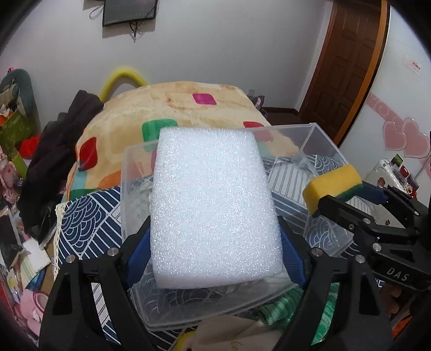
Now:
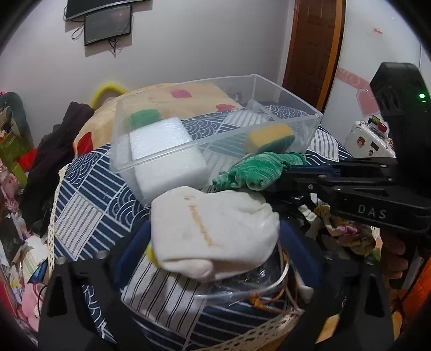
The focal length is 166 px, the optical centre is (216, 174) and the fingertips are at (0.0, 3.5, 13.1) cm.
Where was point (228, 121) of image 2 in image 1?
[272, 182]
